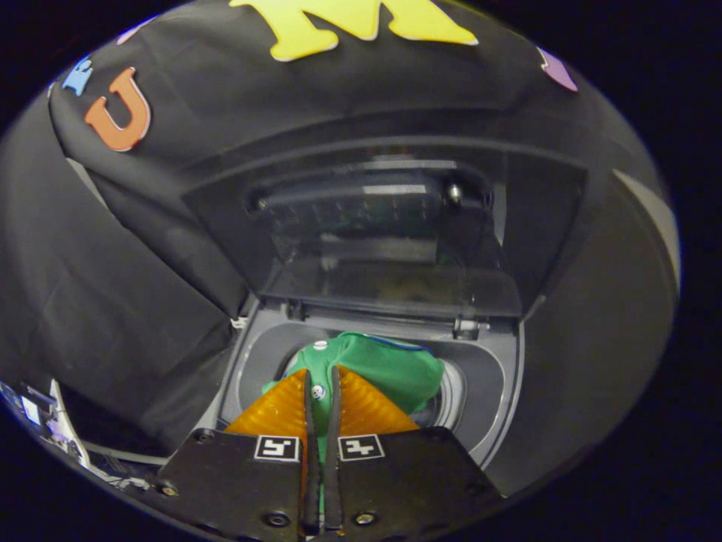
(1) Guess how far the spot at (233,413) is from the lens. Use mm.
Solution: 235 millimeters
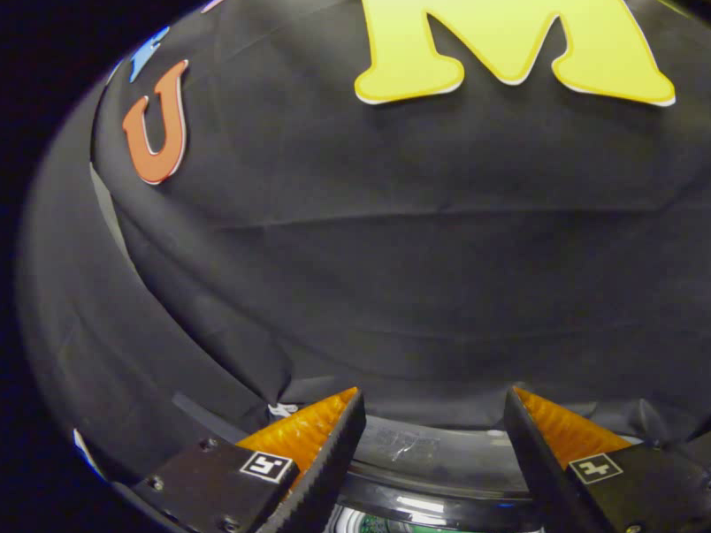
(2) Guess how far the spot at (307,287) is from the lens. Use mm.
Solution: 556 millimeters
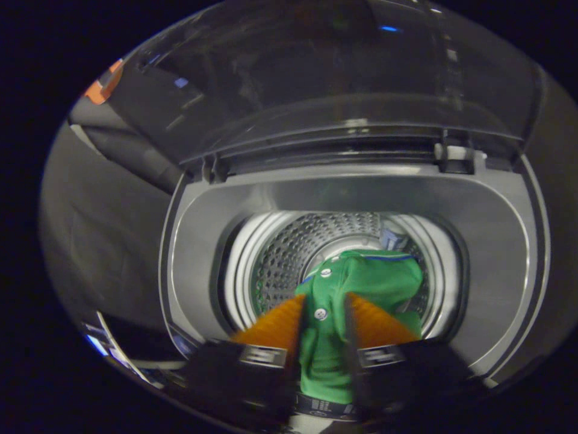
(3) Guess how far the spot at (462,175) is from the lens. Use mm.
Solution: 92 millimeters
